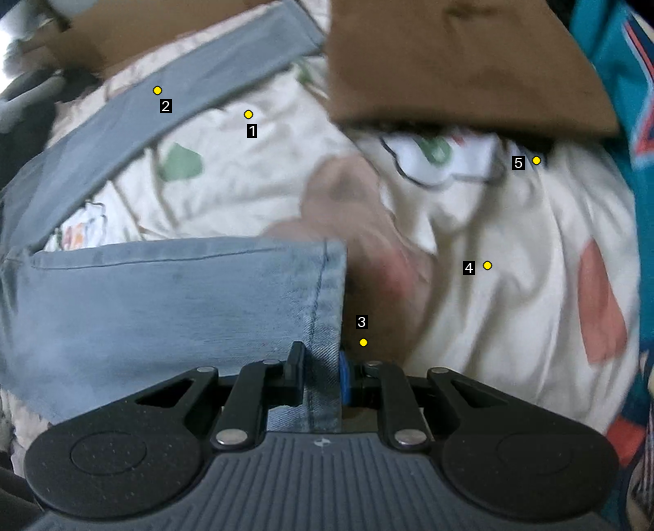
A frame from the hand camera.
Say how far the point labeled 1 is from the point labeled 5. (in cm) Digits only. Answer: 27.8
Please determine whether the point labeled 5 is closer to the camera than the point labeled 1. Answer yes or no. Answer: yes
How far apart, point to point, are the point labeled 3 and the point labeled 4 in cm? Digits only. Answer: 10.4
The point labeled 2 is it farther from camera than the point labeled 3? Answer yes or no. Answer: yes
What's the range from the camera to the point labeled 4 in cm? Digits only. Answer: 18.9
